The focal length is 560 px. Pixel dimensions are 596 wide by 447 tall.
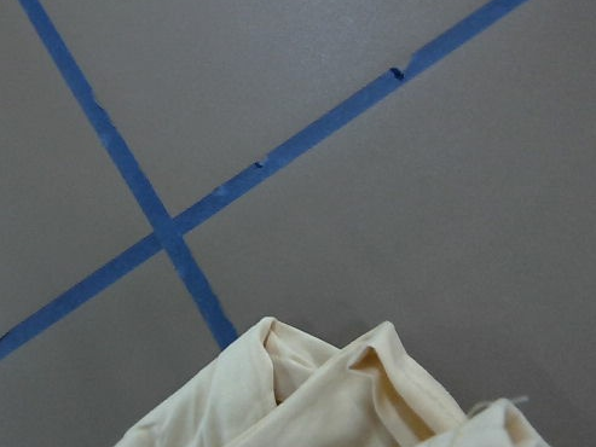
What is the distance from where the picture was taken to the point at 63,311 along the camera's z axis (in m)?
0.255

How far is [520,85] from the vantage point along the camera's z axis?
247mm

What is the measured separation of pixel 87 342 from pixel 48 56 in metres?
0.158

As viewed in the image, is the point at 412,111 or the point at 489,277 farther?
the point at 412,111

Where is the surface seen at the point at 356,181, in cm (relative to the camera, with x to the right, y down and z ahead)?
(2.5, -1.8, 24.7)

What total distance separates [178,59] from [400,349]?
178 millimetres

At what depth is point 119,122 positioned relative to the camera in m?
0.278

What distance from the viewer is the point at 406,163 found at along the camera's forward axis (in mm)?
246

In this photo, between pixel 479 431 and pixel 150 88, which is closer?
pixel 479 431

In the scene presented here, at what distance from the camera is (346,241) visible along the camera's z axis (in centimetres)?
24.0

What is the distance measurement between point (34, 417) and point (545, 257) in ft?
0.750

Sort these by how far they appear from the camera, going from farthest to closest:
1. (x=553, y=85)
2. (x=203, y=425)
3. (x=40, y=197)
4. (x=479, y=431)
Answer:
(x=40, y=197) → (x=553, y=85) → (x=203, y=425) → (x=479, y=431)

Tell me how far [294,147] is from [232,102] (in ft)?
0.132

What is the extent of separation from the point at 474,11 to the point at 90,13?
19.7 cm

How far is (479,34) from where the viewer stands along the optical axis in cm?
25.7

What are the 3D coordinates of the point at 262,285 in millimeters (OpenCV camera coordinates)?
(-15, 27, 241)

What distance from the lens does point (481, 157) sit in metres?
0.241

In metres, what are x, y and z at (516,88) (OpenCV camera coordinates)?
(0.094, -0.058, 0.247)

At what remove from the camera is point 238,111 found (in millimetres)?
268

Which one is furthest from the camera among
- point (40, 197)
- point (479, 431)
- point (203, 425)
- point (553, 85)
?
point (40, 197)

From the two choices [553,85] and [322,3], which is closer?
[553,85]

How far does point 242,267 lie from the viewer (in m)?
0.245

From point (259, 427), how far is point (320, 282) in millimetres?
64
